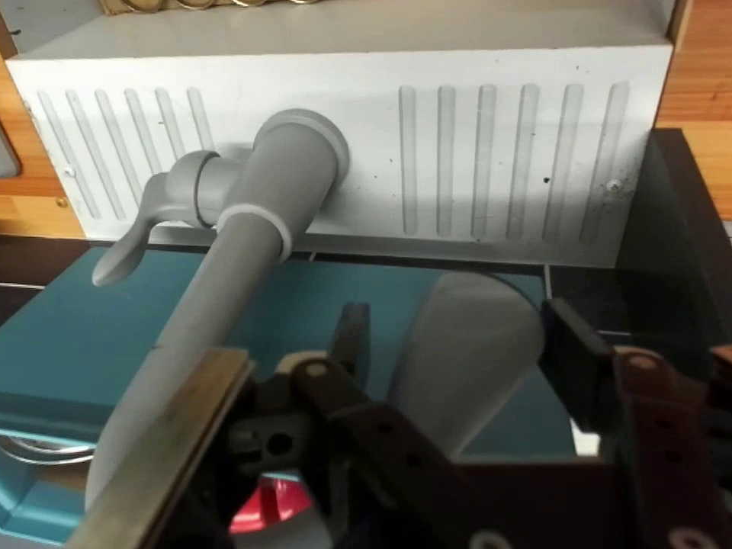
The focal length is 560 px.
> Guess how far the side lever seen at [154, 206] is from the lens. Use inches. Just the number.
10.3
> Can you tell me whether the spot at pixel [640, 81] or the spot at pixel [611, 438] is closer to the camera?
spot at pixel [611, 438]
> Is the spot at pixel [178, 473] farther from the camera than the spot at pixel [345, 71]? Answer yes or no.
no
> What distance separates the spot at pixel [599, 126] from the camera (inches)? Just the number.
10.3
> What's the depth of the spot at pixel [104, 510] in this frame (inches)? Just the number.
3.2
> how far is the spot at pixel [611, 438] from the side lever seen at [154, 206] in real life
Use inches. Just the number.
8.8
> Along the viewing direction, how far away is the spot at pixel [97, 63] (inches)? Just the number.
11.5
> Tell me how far it is between the spot at pixel [345, 71] and the spot at pixel [104, 510]. Use inches. Just the number.
9.1
